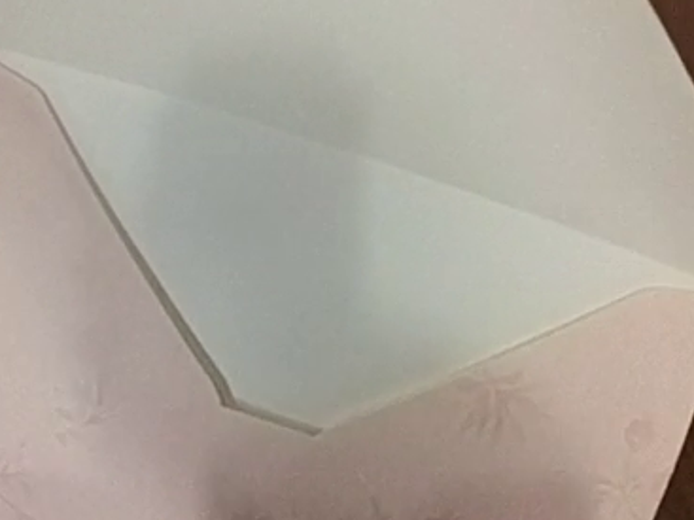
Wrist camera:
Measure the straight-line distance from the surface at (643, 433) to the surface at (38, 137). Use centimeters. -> 13.1 centimeters
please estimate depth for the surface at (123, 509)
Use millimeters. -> 114 millimeters
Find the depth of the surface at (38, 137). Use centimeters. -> 11.2 centimeters
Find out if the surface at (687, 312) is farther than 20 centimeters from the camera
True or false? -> false
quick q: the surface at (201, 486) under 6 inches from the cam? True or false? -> true
